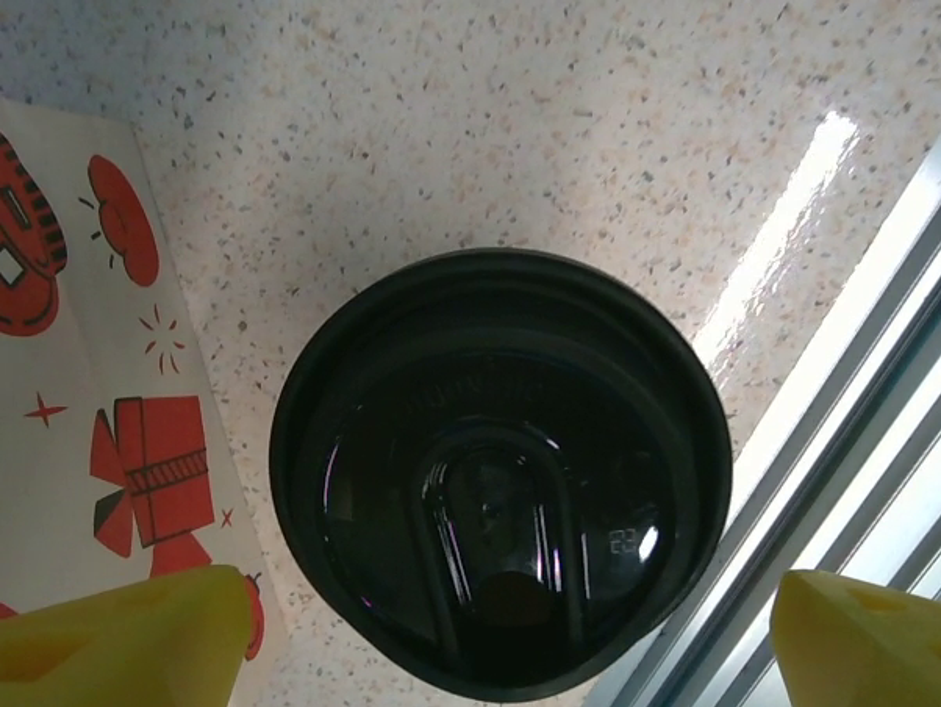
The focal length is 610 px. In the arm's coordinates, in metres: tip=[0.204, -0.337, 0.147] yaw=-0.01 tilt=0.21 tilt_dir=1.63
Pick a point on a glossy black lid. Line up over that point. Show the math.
Glossy black lid: pixel (502, 441)
Where the gripper would land: (510, 538)
Error right in the image ≈ -0.002 m
Error up in the image ≈ 0.018 m
Image right, in the arm's axes = (cos(yaw), sin(yaw)) = (cos(-0.01), sin(-0.01)) = (1.000, -0.010)
Image up, in the arm's axes = (-sin(yaw), cos(yaw)) = (0.010, 1.000)
Move = error right * image right + error up * image up = -0.002 * (1.000, -0.010) + 0.018 * (0.010, 1.000) = (-0.002, 0.018) m
Goal = tip + move = (0.204, -0.337) + (-0.002, 0.018) = (0.202, -0.319) m
Distance to move = sqrt((-0.002)^2 + 0.018^2) = 0.018 m
Lined up to begin with (within 0.02 m)? 0.018 < 0.02, so yes
